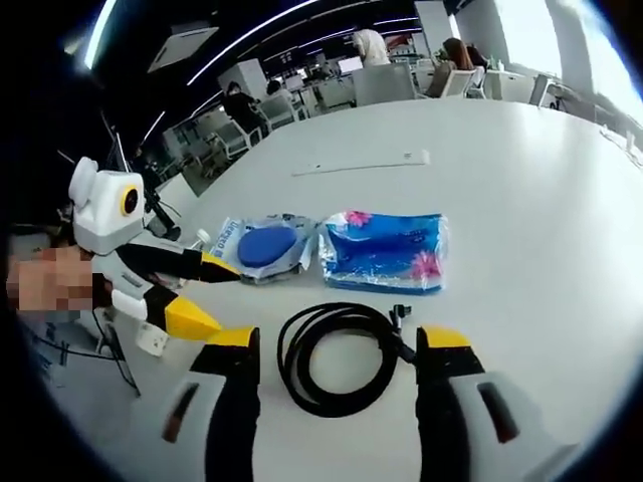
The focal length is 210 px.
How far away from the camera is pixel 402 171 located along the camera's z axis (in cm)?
35.2

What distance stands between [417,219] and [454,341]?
19.3cm

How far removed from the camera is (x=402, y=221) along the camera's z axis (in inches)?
10.30

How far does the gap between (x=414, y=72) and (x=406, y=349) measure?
3.184 meters

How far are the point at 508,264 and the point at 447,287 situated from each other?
0.080 m

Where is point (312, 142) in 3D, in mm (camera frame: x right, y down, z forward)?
(-67, -294, 625)

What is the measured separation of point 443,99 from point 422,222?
794mm

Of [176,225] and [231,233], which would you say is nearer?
[231,233]

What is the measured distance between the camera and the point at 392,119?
0.578 m

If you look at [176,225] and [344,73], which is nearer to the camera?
[176,225]

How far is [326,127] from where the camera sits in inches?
28.37

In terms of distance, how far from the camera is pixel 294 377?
16.6 centimetres

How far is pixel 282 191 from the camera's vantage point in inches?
17.16

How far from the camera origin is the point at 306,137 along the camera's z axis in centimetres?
69.2

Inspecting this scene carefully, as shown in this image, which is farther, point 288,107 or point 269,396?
point 288,107

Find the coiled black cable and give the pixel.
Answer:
(340, 358)

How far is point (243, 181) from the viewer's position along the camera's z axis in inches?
22.89

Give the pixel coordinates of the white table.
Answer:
[522, 181]

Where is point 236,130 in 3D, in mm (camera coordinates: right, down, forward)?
(-1397, -1498, 2535)
